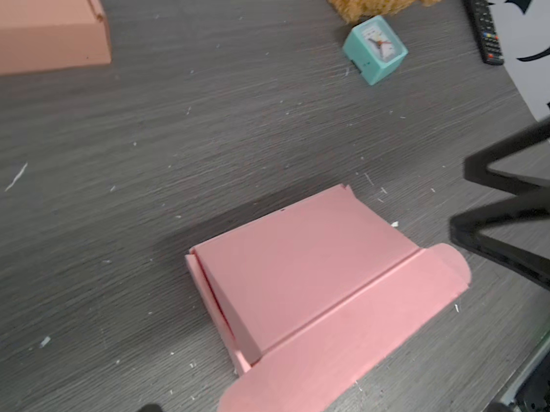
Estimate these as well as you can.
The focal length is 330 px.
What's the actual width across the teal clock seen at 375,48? About 6.6 cm
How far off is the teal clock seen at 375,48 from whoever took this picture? About 39.9 cm
